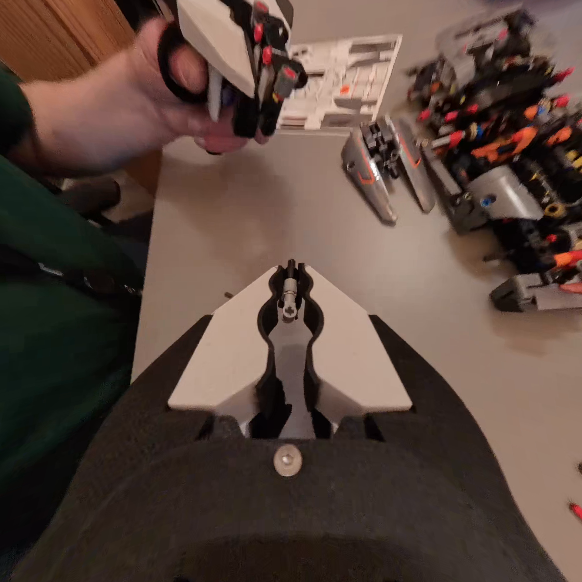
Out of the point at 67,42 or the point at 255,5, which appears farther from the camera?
the point at 67,42

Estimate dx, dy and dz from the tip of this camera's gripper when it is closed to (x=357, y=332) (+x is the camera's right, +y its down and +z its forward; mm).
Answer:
(23, 29, -66)

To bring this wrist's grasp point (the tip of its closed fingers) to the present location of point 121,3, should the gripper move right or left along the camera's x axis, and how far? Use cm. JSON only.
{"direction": "left", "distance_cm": 42.8}

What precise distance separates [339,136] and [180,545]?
32.9 centimetres

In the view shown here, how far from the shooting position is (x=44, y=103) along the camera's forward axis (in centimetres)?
26.5

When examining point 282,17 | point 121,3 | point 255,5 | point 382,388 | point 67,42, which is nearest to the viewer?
point 382,388

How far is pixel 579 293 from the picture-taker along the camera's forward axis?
0.135 metres

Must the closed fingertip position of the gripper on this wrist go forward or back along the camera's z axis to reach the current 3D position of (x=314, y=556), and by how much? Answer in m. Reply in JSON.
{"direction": "back", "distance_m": 0.114}

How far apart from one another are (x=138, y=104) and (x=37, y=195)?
0.136 metres

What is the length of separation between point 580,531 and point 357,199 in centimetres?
26.9

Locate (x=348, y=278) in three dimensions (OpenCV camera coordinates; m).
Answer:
(0.052, -0.012, 0.220)

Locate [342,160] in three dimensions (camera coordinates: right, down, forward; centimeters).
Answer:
(5.6, -14.2, 26.4)

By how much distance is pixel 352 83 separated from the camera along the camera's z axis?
11.75 inches

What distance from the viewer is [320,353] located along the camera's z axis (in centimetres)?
7.9

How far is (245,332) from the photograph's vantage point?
86mm

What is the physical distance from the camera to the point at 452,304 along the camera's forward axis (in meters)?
0.192

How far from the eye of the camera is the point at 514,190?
0.532ft

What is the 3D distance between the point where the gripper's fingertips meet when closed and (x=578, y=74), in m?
0.339

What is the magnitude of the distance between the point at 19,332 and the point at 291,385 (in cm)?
22.5

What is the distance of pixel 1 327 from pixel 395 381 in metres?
0.281

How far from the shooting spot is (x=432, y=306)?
0.195 m

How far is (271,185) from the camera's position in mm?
278

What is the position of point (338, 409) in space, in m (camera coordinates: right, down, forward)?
(0.013, 0.033, 0.069)

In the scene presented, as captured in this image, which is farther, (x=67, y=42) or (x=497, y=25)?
(x=67, y=42)

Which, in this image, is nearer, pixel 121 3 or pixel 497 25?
pixel 497 25

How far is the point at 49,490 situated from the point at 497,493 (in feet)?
1.078

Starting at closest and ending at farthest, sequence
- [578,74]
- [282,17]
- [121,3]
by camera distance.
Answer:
[282,17], [578,74], [121,3]
